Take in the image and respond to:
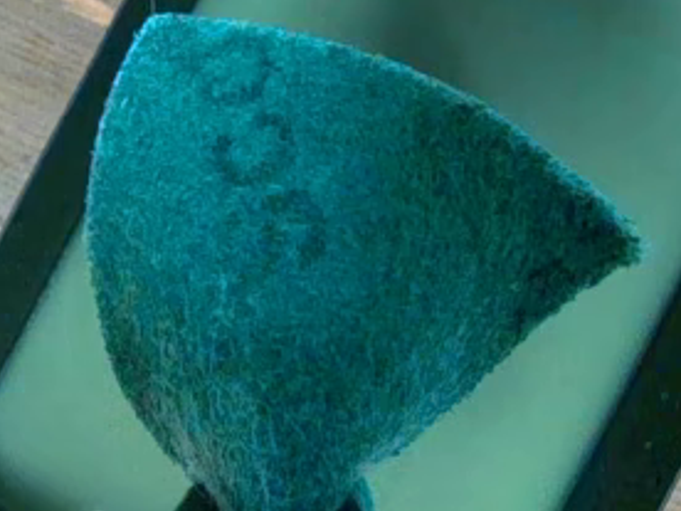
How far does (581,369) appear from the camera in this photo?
252 mm

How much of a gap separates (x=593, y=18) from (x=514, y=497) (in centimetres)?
15.0

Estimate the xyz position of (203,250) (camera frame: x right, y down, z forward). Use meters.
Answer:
(-0.015, -0.001, 0.084)

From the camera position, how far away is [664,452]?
0.816 feet

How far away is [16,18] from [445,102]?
0.657 ft

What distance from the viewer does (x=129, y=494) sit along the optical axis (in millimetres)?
246

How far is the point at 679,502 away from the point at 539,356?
6.3 cm

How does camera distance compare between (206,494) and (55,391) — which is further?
(55,391)

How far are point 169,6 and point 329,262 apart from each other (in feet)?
0.617

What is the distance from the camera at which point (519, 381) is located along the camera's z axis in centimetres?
25.4

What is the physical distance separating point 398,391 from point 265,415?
1.4 cm

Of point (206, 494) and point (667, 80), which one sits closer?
point (206, 494)

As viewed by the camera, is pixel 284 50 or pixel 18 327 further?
pixel 18 327

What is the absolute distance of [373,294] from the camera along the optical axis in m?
0.084

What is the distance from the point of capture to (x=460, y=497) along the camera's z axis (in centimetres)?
25.2

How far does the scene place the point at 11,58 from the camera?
0.246 m

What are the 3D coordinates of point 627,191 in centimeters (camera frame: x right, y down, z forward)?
(8.8, -2.0, 25.6)

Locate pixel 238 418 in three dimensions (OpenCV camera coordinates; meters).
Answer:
(-0.010, 0.016, 0.080)

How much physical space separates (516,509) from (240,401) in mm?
195

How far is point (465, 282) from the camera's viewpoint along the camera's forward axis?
88mm

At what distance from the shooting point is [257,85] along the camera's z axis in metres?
0.091
